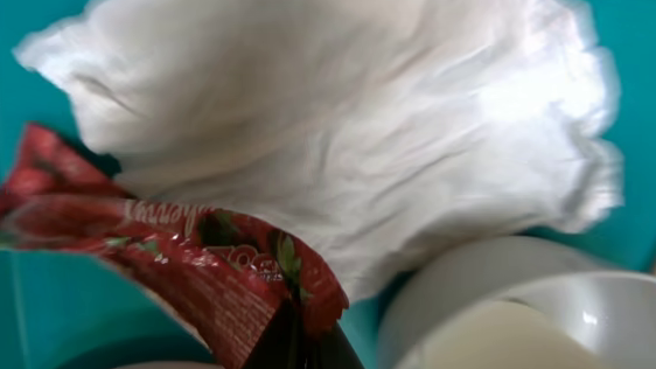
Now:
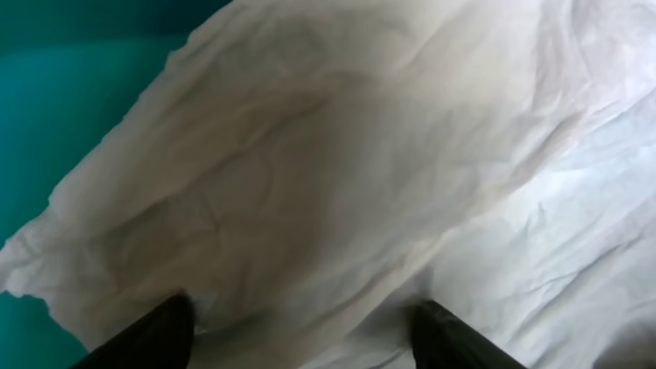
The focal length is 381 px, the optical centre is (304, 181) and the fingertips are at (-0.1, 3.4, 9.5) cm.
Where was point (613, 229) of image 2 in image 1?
[452, 142]
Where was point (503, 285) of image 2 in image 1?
[376, 164]
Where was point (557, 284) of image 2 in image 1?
[409, 171]
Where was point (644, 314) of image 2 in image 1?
[459, 206]
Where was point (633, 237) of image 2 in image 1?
[461, 149]
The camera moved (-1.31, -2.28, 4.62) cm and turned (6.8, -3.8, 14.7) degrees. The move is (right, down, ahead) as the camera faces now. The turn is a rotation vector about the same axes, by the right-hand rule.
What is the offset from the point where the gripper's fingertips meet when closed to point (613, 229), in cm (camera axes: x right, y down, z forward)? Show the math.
Same point in image 1: (452, 142)
Lens distortion: small
Without the rotation = (452, 142) rotated by (-6.8, 3.8, -14.7) degrees = (470, 146)
Shift in x = 470 - 613 = -143 px
Pixels from centre = 470 - 304 = 166 px
Depth = (focal length * move right - pixels from centre * move ahead) / shift = (381 * (-1.31) - 166 * 4.62) / (-143) = (-499.11 - 766.92) / (-143) = -1266.03 / (-143) = 8.9 cm
Right of the camera = (x - centre x) * depth / focal length = (613 - 304) * 8.9 / 381 = 7.2 cm
Down from the camera = (y - centre y) * depth / focal length = (229 - 181) * 8.9 / 381 = 1.1 cm
From the fingertips = (right, down, depth) - fingertips = (7.2, 1.1, 8.9) - (-0.1, 3.4, 9.5) = (7.3, -2.3, -0.6) cm
If I closed now, would that point be between the fingertips? no
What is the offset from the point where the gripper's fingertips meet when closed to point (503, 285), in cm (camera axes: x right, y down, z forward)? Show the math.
Same point in image 1: (376, 164)
Lens distortion: small
Without the rotation = (376, 164) rotated by (-6.8, 3.8, -14.7) degrees = (401, 188)
Shift in x = 401 - 503 = -102 px
Pixels from centre = 401 - 304 = 97 px
Depth = (focal length * move right - pixels from centre * move ahead) / shift = (381 * (-1.31) - 97 * 4.62) / (-102) = (-499.11 - 448.14) / (-102) = -947.25 / (-102) = 9.3 cm
Right of the camera = (x - centre x) * depth / focal length = (503 - 304) * 9.3 / 381 = 4.9 cm
Down from the camera = (y - centre y) * depth / focal length = (285 - 181) * 9.3 / 381 = 2.5 cm
From the fingertips = (right, down, depth) - fingertips = (4.9, 2.5, 9.3) - (-0.1, 3.4, 9.5) = (5.0, -0.9, -0.2) cm
If I closed now, would that point be between the fingertips? maybe
